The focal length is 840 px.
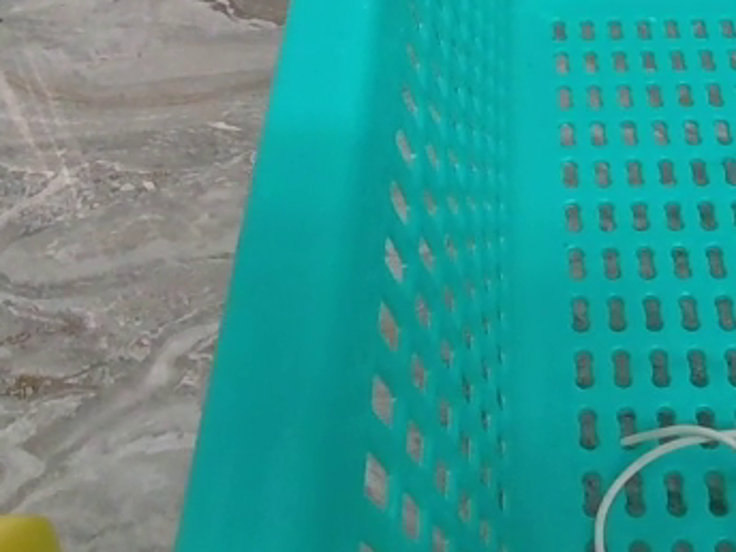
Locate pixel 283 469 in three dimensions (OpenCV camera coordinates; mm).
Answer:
(-9, 22, 98)

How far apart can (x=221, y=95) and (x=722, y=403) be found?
22.1 cm

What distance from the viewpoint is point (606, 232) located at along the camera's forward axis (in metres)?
0.23

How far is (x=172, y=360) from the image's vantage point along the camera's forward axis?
0.24m

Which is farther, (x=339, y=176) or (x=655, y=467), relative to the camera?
(x=655, y=467)

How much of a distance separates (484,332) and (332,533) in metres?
0.10

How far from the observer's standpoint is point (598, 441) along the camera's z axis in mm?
201

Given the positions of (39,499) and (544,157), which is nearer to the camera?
(39,499)

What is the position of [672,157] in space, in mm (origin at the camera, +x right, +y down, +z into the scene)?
(93, -36, 246)

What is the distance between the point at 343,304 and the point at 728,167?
173 millimetres

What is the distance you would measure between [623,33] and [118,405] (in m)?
0.20

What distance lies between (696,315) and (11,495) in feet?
0.59

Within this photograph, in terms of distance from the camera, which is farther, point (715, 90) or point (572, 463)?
point (715, 90)

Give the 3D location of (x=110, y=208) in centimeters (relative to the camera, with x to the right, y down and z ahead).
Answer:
(-8.5, -2.3, 29.2)

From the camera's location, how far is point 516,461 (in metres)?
0.20

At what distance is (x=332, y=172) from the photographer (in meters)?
0.13

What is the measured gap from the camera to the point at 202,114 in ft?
1.07

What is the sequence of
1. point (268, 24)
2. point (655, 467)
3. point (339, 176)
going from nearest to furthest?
point (339, 176), point (655, 467), point (268, 24)

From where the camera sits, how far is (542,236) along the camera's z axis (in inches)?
9.37

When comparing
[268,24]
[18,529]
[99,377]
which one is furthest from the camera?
[268,24]

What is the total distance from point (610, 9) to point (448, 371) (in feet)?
0.60

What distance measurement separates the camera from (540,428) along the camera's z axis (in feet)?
0.67

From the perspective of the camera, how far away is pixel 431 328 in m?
0.15
